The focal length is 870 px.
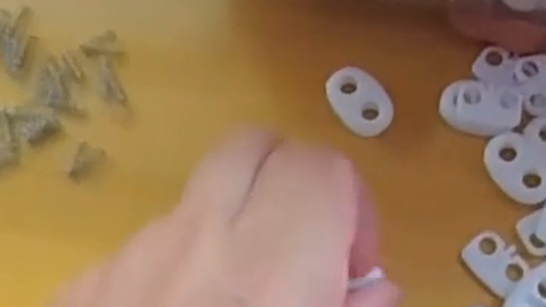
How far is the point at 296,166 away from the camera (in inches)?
7.62

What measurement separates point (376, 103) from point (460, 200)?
0.121 ft

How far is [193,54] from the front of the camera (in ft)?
0.892

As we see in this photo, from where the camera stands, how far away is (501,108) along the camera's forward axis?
245mm

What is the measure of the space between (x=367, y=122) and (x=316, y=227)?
0.075 m

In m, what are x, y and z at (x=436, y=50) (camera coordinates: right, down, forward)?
(0.049, -0.031, 0.262)

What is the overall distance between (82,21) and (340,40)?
3.16 inches

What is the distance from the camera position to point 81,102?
10.51 inches

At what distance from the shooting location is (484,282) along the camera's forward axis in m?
0.236

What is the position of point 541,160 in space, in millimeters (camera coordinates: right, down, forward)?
(76, 2, 241)

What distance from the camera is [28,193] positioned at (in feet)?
0.853

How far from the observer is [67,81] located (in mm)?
269

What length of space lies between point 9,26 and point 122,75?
0.132 ft

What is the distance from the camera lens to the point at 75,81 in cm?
26.9

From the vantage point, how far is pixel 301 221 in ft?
0.602

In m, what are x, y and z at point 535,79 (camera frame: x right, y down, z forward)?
(0.077, -0.022, 0.251)

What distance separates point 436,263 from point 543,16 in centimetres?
7.8

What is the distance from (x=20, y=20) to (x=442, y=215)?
143 millimetres
